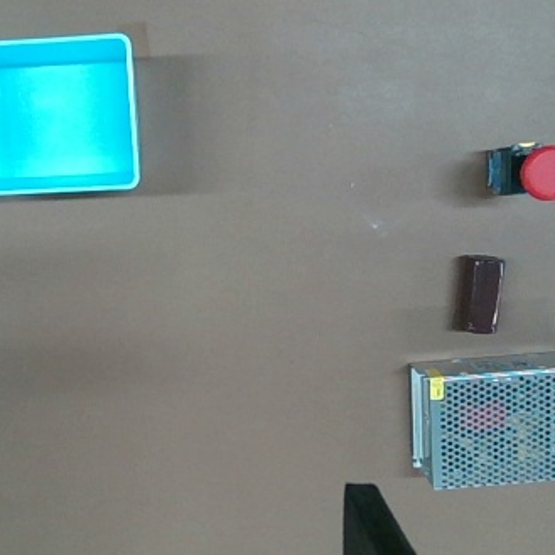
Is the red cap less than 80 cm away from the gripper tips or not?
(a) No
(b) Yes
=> (b) Yes
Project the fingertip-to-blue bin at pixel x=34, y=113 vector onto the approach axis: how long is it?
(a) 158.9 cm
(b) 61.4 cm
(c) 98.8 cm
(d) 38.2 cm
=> (d) 38.2 cm
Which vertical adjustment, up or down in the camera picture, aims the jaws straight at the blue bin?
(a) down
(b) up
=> (b) up
